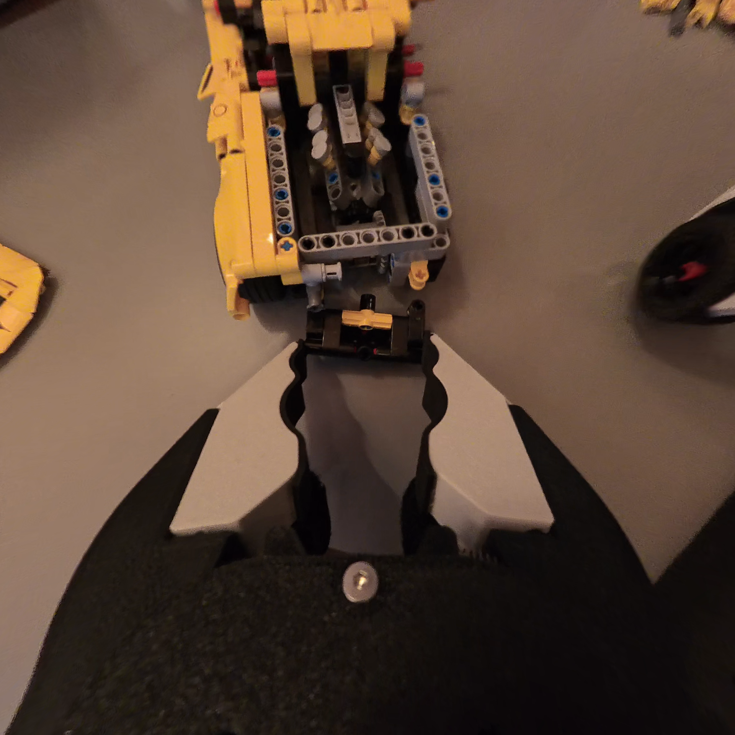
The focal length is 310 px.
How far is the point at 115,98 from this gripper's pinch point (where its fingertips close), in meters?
0.224

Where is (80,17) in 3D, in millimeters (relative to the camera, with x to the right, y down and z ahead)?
(-192, -234, 206)

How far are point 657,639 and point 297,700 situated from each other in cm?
5.4

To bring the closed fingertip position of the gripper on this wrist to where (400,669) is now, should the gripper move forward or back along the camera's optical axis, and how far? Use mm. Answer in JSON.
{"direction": "back", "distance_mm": 112}

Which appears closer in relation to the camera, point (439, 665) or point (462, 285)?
point (439, 665)

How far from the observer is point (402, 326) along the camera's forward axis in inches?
5.73

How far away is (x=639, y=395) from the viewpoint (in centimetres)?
15.7

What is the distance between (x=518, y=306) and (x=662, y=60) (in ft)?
0.692

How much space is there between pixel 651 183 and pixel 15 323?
35.8 cm

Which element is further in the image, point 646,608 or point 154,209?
point 154,209

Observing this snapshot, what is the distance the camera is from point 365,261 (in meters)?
0.146

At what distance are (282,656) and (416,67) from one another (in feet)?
0.645

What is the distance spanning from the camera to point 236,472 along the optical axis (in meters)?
0.072

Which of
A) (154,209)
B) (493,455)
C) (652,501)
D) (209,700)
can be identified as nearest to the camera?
(209,700)

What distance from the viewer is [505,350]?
0.161 metres

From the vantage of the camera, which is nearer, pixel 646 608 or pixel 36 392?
pixel 646 608

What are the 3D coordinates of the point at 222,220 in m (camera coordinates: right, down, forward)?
(-0.058, -0.059, 0.123)

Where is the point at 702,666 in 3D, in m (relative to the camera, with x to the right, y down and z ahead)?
(0.125, 0.112, 0.116)

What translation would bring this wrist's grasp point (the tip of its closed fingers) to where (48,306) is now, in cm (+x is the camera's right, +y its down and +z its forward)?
(-16.9, -1.8, 1.1)

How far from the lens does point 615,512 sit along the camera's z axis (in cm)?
14.5

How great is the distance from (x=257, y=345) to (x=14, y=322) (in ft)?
0.392

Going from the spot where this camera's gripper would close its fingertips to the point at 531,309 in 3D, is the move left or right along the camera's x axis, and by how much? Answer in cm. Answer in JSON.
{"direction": "right", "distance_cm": 8.9}

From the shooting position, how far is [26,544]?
139 mm

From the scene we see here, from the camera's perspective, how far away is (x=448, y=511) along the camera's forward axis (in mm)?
69

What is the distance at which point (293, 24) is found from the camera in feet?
0.372

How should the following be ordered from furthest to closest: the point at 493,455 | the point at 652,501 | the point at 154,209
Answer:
the point at 154,209, the point at 652,501, the point at 493,455

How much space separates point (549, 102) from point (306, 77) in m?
0.167
